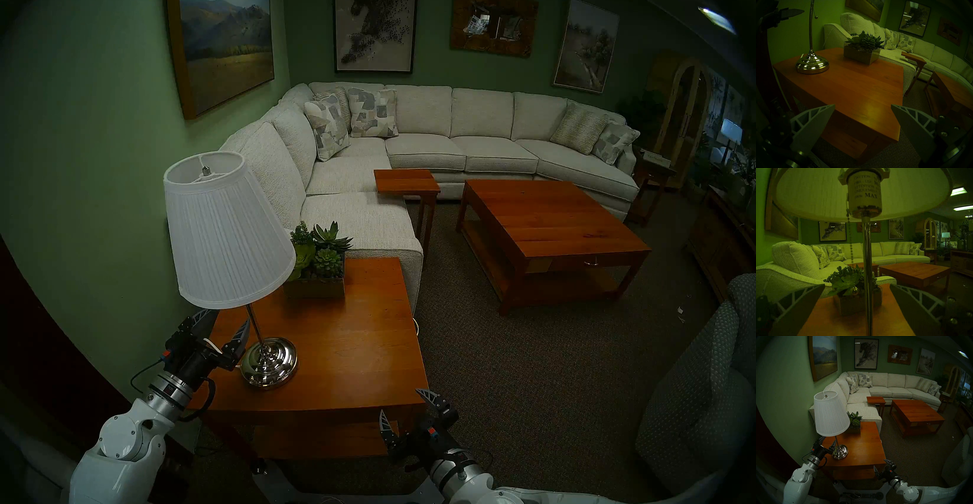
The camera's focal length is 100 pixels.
(1) What's the depth to point (880, 251)? Measure in m. Return JSON.
Solution: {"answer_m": 2.96}
(2) Need depth of point (805, 232) from the camera. Measure in m. Return JSON.
Solution: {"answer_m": 2.37}
(3) Give me the depth of point (916, 271). Measure in m. Return JSON.
Solution: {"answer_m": 1.50}
(4) how far away is point (932, 215) from the camera in this shot
Measure in m. Return JSON.
Solution: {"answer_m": 4.47}
(5) Depth ordering question: point (886, 222) in front of point (818, 234) relative to the camera? Return JSON.
Solution: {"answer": false}
